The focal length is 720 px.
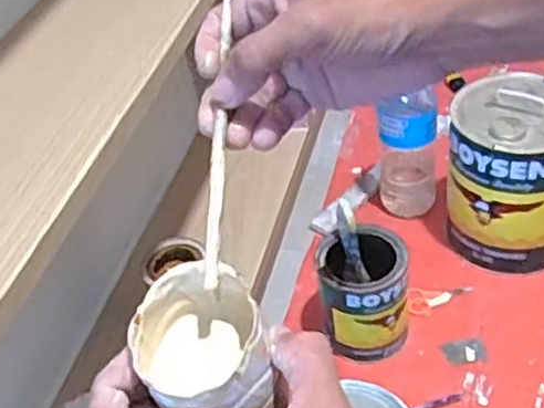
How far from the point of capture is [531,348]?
84.7 centimetres

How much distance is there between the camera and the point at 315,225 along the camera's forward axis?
1.05 meters

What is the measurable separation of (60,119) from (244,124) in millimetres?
221

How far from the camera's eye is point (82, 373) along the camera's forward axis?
73.2 cm

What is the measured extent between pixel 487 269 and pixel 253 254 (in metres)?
0.31

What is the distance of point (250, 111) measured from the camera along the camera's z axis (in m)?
0.38

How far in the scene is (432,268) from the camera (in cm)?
96.6

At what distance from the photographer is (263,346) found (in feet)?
1.06

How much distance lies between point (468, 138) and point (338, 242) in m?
0.19

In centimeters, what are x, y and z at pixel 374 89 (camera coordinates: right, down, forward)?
(5.5, -6.2, 38.8)

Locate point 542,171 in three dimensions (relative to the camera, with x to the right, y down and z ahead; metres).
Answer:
(0.304, -0.036, 0.820)

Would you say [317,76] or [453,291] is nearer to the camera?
[317,76]

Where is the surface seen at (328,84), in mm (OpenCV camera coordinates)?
(31, -66, 400)

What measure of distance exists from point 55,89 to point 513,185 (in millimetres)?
532

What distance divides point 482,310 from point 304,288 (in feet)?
0.74

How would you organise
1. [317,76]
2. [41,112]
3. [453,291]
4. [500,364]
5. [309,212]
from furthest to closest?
1. [309,212]
2. [453,291]
3. [500,364]
4. [41,112]
5. [317,76]

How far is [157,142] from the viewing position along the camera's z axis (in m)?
0.75

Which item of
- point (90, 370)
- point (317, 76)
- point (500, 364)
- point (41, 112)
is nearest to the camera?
point (317, 76)

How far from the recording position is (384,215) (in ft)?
3.44

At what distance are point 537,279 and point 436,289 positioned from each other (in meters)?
0.13

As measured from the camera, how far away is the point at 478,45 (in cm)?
36.1

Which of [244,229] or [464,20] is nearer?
[464,20]

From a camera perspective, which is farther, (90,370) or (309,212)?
(309,212)
